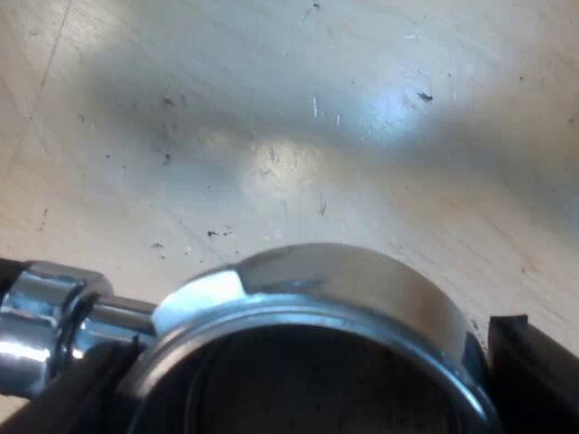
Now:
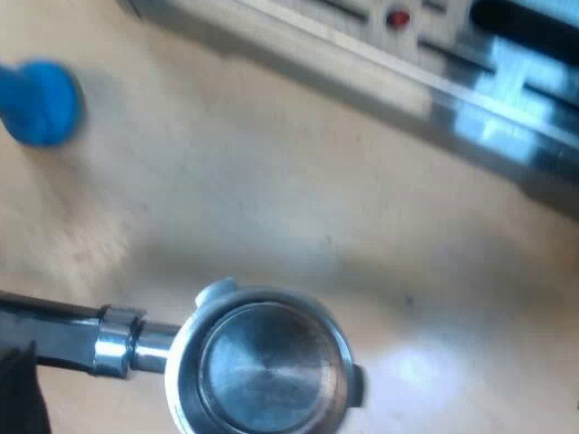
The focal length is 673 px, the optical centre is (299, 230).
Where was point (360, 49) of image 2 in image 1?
out of view
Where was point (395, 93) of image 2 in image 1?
out of view
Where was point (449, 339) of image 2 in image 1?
[472, 169]
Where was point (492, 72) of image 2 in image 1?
out of view
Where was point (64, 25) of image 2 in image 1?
out of view
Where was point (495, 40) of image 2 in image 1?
out of view
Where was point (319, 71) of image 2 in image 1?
out of view
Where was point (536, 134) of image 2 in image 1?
out of view
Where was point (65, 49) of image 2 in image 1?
out of view
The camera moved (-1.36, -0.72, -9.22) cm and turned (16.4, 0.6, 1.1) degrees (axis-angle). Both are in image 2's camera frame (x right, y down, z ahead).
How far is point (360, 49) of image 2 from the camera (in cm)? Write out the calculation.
Same point in image 1: out of view, so can't triangulate
Estimated depth ≈ 29.4 cm
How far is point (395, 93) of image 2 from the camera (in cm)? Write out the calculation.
Same point in image 1: out of view, so can't triangulate
Estimated depth ≈ 30.0 cm
